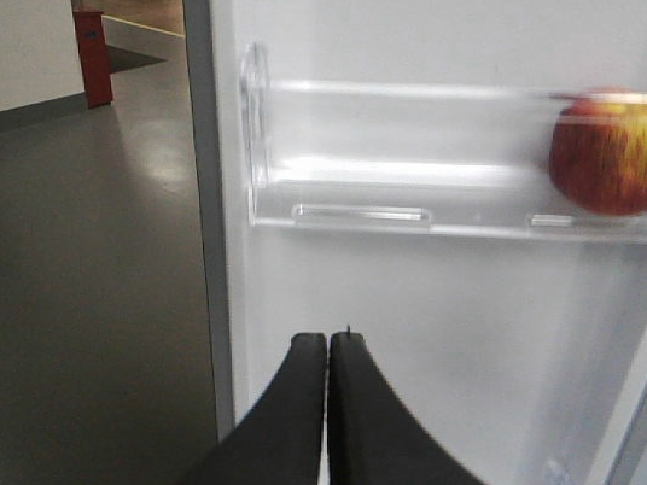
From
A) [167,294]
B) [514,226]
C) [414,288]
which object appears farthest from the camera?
[167,294]

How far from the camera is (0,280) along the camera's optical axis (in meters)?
2.153

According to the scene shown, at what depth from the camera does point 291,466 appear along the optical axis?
0.073 metres

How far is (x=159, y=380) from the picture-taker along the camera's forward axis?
1.747m

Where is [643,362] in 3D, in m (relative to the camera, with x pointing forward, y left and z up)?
(0.458, -0.243, -0.091)

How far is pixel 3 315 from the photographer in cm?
198.9

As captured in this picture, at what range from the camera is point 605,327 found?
0.478m

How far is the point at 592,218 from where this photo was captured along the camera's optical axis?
362 millimetres

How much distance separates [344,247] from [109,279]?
191.1cm

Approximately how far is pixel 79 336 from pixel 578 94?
6.014 feet

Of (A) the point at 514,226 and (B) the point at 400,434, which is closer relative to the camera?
(B) the point at 400,434

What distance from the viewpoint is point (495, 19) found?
35.9 cm

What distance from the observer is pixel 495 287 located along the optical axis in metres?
0.463

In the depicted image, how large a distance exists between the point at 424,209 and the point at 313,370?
27.4 centimetres

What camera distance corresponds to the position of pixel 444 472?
7.3 cm

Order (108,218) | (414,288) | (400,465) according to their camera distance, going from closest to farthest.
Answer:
1. (400,465)
2. (414,288)
3. (108,218)

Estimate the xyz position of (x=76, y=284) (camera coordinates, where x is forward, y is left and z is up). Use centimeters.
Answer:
(214.2, 87.3, -14.7)

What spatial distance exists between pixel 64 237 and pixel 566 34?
237.7cm

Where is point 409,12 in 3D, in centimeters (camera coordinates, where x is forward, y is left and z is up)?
(35.6, -5.2, 13.8)

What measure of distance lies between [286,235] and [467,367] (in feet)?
0.659

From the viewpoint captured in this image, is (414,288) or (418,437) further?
(414,288)

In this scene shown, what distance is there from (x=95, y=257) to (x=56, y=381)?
2.172ft
